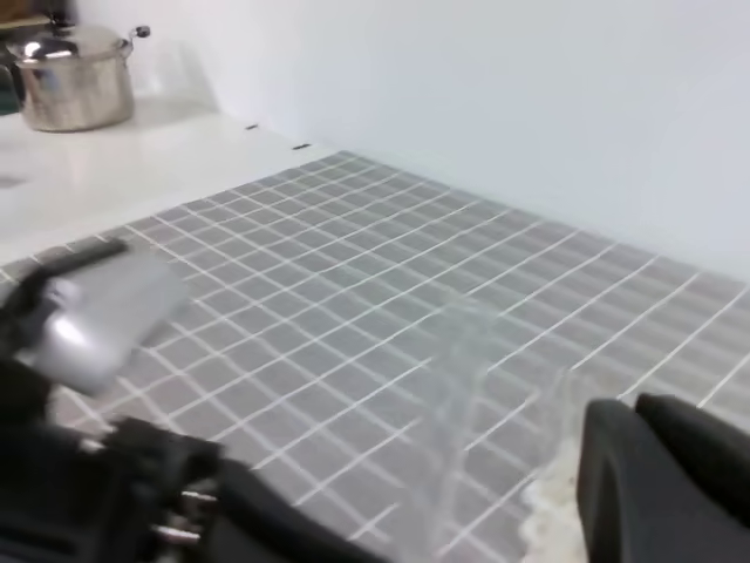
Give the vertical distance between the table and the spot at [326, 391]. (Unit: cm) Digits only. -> 0
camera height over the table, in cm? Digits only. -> 36
